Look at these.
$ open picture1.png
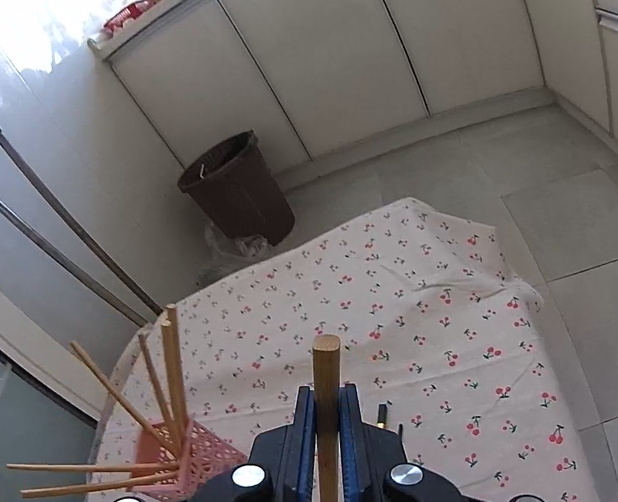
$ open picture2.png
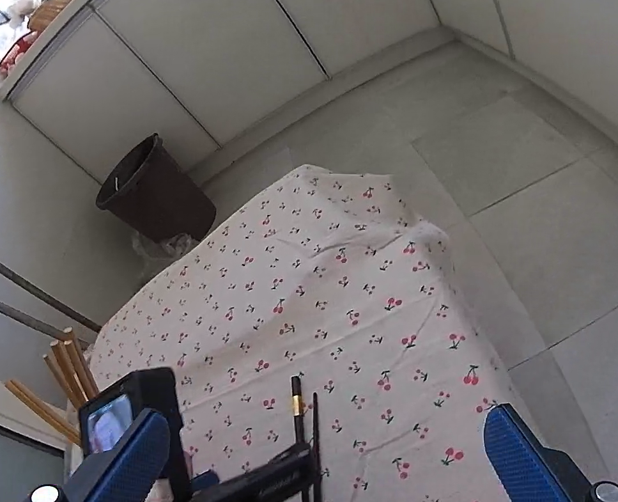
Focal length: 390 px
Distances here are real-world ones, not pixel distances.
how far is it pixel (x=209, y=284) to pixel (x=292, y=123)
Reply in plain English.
The straight-line distance between pixel (x=209, y=284) and pixel (x=292, y=123) is 84 cm.

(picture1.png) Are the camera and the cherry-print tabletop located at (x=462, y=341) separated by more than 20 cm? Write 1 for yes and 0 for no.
1

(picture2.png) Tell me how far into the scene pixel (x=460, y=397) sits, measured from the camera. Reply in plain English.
Judging by eye, pixel (x=460, y=397) is 27 cm from the camera.

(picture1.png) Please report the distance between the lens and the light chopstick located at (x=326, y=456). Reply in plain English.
The light chopstick located at (x=326, y=456) is at a depth of 11 cm.

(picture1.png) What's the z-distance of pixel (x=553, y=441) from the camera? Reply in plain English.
Looking through the camera, pixel (x=553, y=441) is about 25 cm away.

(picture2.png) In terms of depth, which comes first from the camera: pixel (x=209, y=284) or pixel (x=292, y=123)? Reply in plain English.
Of pixel (x=209, y=284) and pixel (x=292, y=123), the lower depth value goes to pixel (x=209, y=284).

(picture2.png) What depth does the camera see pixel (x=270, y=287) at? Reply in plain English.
The depth at pixel (x=270, y=287) is 45 cm.

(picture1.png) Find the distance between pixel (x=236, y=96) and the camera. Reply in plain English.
The camera is separated from pixel (x=236, y=96) by 111 cm.

